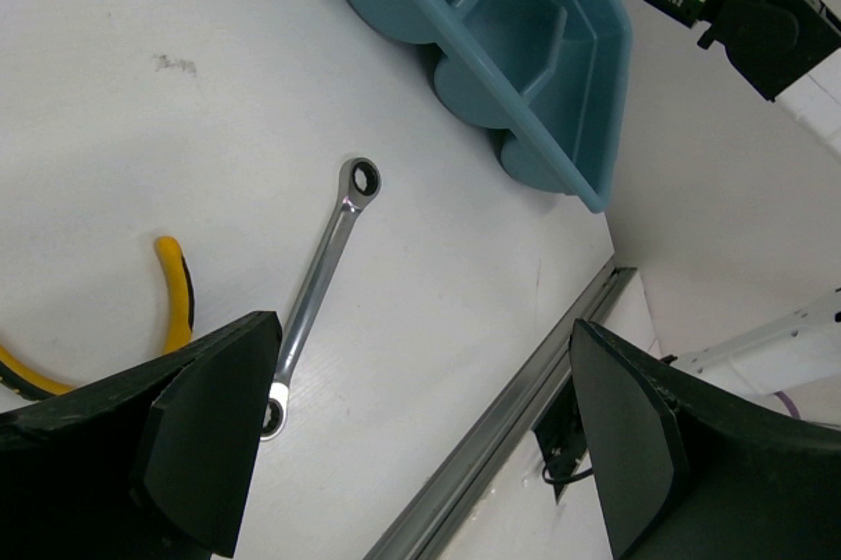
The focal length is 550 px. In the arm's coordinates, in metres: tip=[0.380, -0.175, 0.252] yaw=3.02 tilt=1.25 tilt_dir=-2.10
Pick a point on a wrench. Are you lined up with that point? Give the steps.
Wrench: pixel (361, 179)
Going straight down, the gripper lands at: (112, 344)
Offset right in the image ≈ 0.174 m
Offset up in the image ≈ 0.143 m
Image right, in the arm's axes = (cos(yaw), sin(yaw)) = (cos(3.02), sin(3.02)) = (-0.993, 0.121)
Image up, in the arm's axes = (-sin(yaw), cos(yaw)) = (-0.121, -0.993)
Move = offset right · image right + offset up · image up = 0.174 · (-0.993, 0.121) + 0.143 · (-0.121, -0.993) = (-0.190, -0.121) m
Goal = tip + move = (0.380, -0.175) + (-0.190, -0.121) = (0.190, -0.296) m
Distance to move = √((-0.190)² + (-0.121)²) = 0.225 m
Lined up (within 0.02 m)? 0.225 ≥ 0.02, so no
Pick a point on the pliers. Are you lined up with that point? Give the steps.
Pliers: pixel (32, 386)
Going straight down, the gripper lands at: (112, 344)
Offset right in the image ≈ -0.038 m
Offset up in the image ≈ -0.022 m
Image right, in the arm's axes = (cos(yaw), sin(yaw)) = (cos(3.02), sin(3.02)) = (-0.993, 0.121)
Image up, in the arm's axes = (-sin(yaw), cos(yaw)) = (-0.121, -0.993)
Move = offset right · image right + offset up · image up = -0.038 · (-0.993, 0.121) + (-0.022) · (-0.121, -0.993) = (0.040, 0.017) m
Goal = tip + move = (0.380, -0.175) + (0.040, 0.017) = (0.420, -0.158) m
Distance to move = √(0.040² + 0.017²) = 0.043 m
Lined up (within 0.02 m)? 0.043 ≥ 0.02, so no
